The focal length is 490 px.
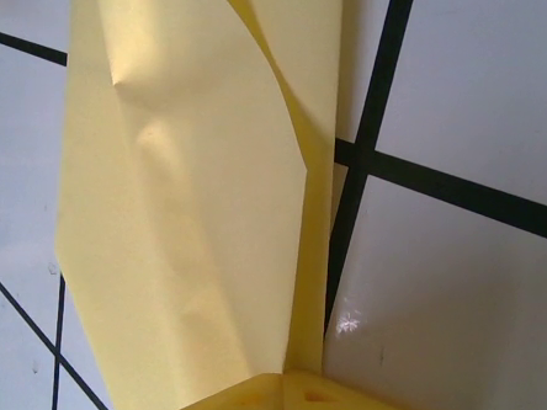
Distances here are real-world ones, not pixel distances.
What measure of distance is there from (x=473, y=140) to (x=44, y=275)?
154 mm

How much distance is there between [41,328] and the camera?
0.582 ft

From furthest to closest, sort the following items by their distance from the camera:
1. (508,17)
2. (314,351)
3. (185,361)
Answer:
(185,361)
(314,351)
(508,17)

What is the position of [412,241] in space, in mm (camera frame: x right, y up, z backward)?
(21, -6, -75)

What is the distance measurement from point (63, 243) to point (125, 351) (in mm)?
45

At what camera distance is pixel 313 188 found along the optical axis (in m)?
0.08

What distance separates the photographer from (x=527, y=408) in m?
0.07

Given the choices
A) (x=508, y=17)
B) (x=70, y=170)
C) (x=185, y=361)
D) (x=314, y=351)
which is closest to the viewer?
(x=508, y=17)

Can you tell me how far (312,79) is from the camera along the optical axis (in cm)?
8.1

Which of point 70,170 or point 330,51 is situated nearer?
point 330,51

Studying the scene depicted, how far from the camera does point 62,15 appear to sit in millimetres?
145

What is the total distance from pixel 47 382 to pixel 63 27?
0.13 meters

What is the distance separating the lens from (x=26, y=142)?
0.560 ft

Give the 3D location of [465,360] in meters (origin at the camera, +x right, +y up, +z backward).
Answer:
(0.028, -0.023, -0.070)

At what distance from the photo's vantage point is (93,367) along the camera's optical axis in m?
0.15

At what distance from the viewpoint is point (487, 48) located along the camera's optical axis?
2.56 inches

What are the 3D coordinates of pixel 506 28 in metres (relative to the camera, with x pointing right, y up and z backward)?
(0.030, 0.023, -0.063)

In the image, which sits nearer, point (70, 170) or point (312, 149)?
point (312, 149)

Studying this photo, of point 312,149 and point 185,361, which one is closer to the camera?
point 312,149

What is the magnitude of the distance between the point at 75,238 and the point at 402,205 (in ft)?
0.36

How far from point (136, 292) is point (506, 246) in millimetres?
92

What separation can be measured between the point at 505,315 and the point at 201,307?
0.199ft

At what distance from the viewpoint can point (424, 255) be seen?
7.3 centimetres
